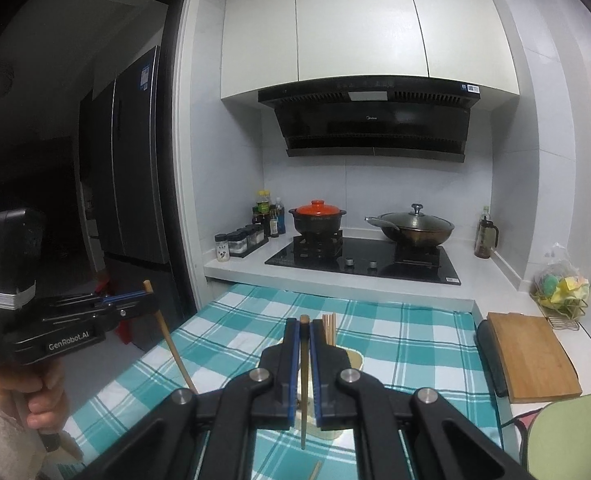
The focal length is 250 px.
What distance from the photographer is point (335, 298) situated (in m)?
0.799

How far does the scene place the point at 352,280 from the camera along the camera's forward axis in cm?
81.3

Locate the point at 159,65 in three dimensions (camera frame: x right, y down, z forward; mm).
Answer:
(-560, -734, 734)

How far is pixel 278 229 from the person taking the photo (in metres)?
1.367

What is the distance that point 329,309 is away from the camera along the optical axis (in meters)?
0.747

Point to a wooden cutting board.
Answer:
[532, 355]

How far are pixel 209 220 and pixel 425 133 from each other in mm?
1003

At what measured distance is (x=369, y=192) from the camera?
4.017 feet

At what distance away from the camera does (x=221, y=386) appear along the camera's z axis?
45.8 centimetres

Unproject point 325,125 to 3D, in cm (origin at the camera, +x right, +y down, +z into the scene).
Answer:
(13.3, -52.3, 104.8)

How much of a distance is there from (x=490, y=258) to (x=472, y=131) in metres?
0.626

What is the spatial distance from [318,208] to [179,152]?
598 millimetres

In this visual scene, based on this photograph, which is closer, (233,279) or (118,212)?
(233,279)

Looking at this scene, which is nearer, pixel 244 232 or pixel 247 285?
pixel 247 285

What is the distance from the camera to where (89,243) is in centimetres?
211.6

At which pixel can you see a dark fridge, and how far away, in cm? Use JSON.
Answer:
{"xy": [136, 179], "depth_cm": 97.1}

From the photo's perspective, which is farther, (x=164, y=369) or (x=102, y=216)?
(x=102, y=216)

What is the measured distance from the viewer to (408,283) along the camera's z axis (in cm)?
76.4

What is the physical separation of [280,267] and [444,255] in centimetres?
71.4
